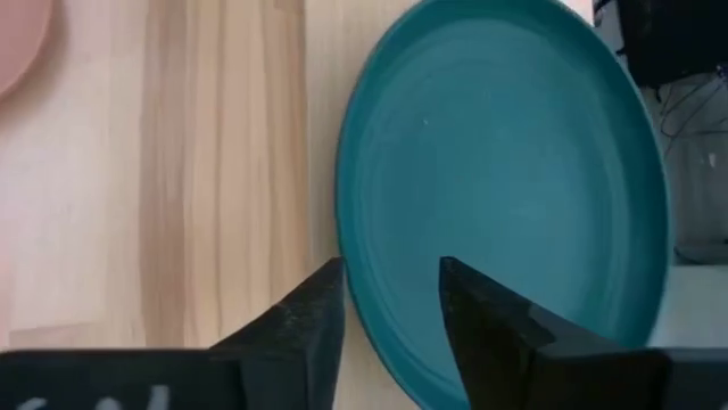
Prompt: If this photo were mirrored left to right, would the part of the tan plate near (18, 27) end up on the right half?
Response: yes

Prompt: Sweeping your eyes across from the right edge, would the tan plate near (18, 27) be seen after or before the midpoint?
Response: after

